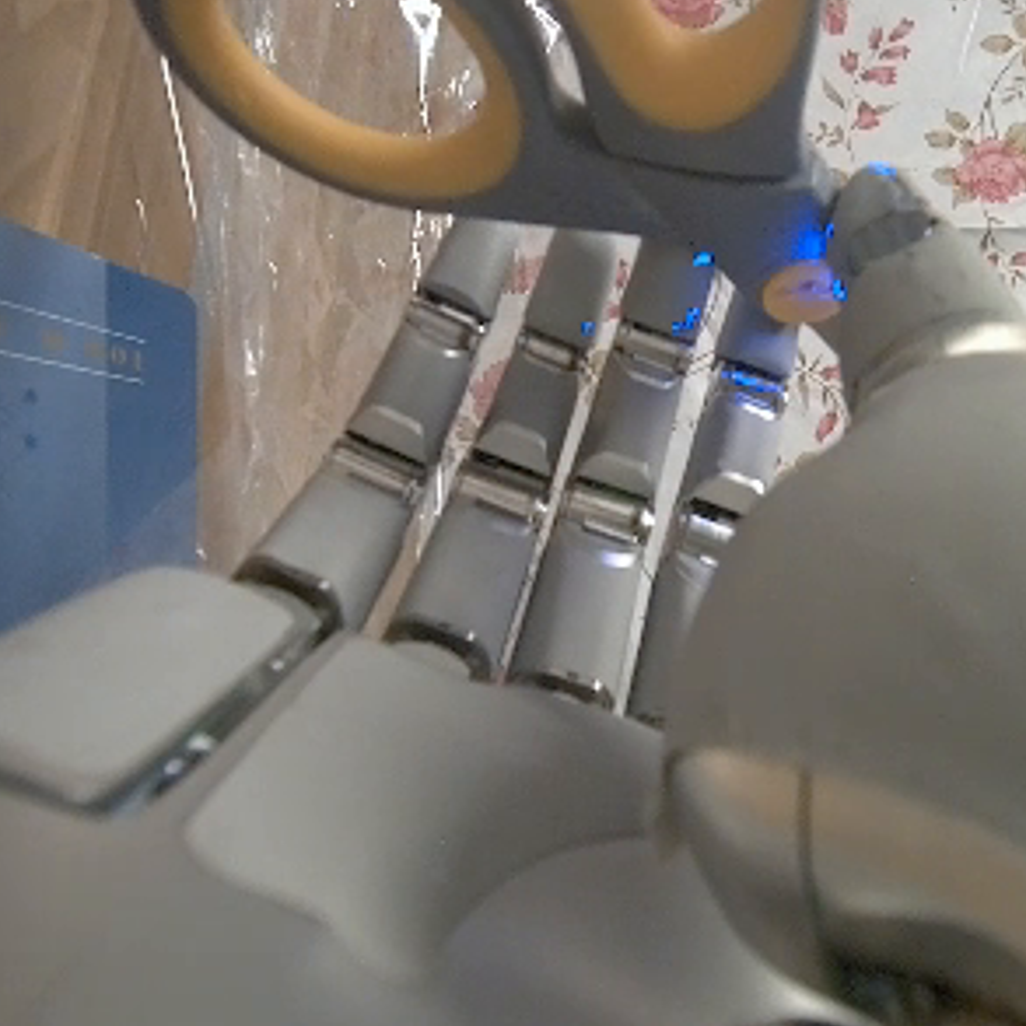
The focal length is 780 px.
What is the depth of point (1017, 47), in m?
0.649
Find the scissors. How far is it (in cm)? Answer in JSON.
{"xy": [674, 162], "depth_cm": 10.6}
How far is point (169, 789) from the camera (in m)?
0.059
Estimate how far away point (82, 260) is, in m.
0.249
